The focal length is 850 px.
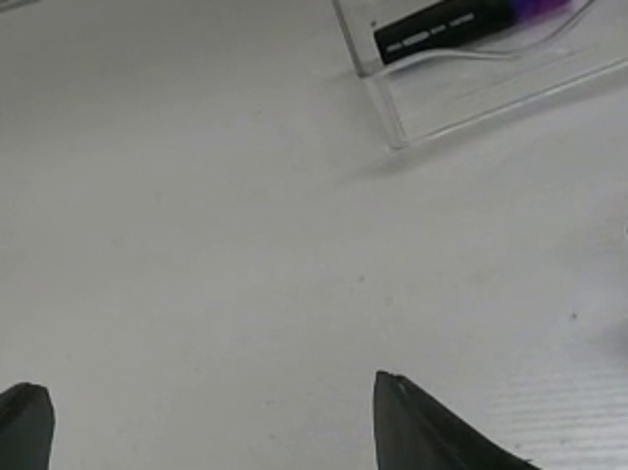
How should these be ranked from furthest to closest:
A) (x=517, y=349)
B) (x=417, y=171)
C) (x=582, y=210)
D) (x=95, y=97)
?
(x=95, y=97)
(x=417, y=171)
(x=582, y=210)
(x=517, y=349)

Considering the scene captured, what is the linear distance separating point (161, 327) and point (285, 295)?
2.79 inches

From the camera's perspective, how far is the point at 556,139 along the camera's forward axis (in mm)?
435

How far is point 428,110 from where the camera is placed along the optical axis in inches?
18.51

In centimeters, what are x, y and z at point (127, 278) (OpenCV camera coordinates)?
(-10.6, 2.5, 47.2)

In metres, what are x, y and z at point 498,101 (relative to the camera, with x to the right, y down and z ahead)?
(0.096, -0.070, 0.459)

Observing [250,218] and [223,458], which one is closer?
[223,458]

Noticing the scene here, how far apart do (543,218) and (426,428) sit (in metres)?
0.315

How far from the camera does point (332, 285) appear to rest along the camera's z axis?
16.93 inches

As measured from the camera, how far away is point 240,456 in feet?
1.294

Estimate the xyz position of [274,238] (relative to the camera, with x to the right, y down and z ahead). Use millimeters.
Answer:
(-22, 2, 457)

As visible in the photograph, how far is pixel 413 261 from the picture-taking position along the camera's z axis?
1.387ft

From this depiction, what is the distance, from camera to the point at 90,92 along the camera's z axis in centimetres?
56.9

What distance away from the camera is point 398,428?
127 millimetres

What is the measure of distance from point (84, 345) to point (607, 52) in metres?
0.318

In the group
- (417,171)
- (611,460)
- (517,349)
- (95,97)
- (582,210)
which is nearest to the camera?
(611,460)

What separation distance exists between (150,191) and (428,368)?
20.8 cm

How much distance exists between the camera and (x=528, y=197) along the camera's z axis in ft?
1.387

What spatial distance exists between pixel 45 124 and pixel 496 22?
0.978ft

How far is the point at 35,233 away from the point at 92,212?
0.041 m

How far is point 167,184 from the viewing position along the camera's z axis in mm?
501

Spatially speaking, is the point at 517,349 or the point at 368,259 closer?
the point at 517,349
